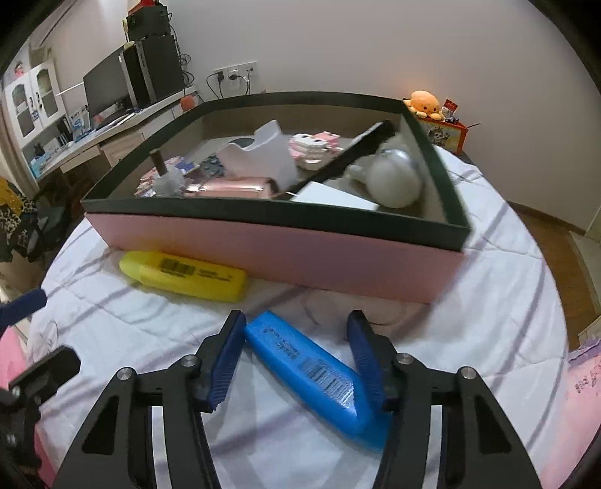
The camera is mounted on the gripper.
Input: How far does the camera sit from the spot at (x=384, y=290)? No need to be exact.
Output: approximately 5 in
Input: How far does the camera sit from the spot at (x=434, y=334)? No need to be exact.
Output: approximately 4 in
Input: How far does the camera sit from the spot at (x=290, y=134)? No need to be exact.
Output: approximately 10 in
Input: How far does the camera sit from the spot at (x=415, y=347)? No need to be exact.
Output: approximately 4 in
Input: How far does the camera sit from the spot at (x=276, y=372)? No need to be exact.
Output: approximately 4 in
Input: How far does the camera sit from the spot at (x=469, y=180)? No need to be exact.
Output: approximately 8 in
